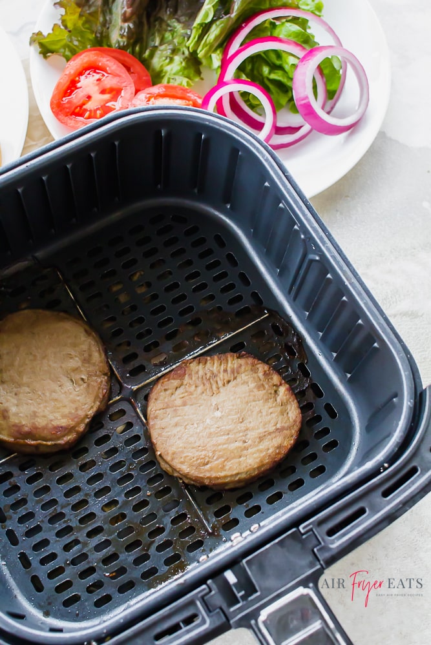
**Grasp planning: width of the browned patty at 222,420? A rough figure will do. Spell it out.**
Ninety-three millimetres.

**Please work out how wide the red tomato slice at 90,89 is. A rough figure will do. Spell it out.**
Fifty-nine millimetres.

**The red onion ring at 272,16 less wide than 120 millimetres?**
Yes.

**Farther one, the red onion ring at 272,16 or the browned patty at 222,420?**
The red onion ring.

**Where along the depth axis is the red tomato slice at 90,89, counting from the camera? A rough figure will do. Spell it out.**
Six hundred fifty-seven millimetres.

